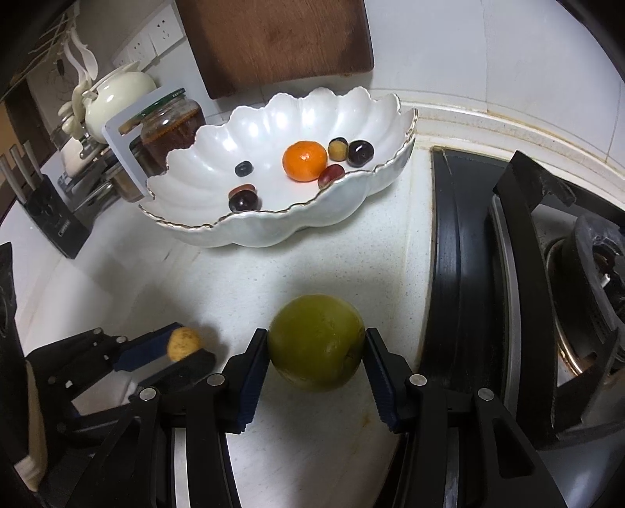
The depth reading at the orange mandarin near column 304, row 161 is 21.3 cm.
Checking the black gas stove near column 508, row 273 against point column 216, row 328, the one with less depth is the black gas stove near column 508, row 273.
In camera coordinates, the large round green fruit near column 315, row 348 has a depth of 9.6 cm.
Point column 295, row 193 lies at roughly 22.7 cm from the camera.
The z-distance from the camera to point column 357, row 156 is 21.9 cm.
